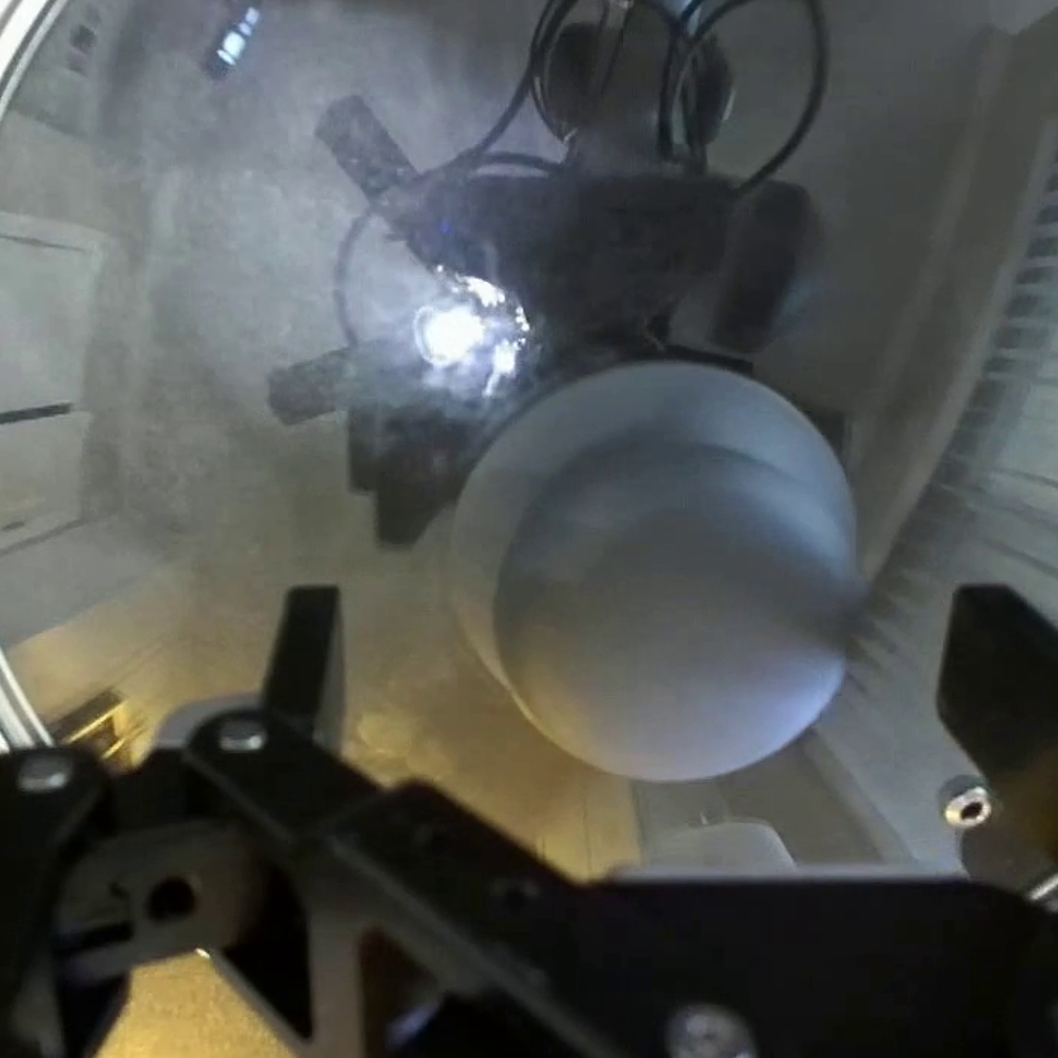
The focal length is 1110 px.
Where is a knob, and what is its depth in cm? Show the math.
Pixel: (663, 582)
Edges: (534, 403), (800, 731)
Apparent span = √((800 − 534)² + (731 − 403)²) = 422 px
Real span ≈ 5.9 cm
Depth = focal length × real span / apparent span = 1110 × 5.9 / 422 = 15.5 cm
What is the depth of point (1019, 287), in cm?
19.2
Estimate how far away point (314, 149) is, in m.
0.19
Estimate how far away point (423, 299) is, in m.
0.20
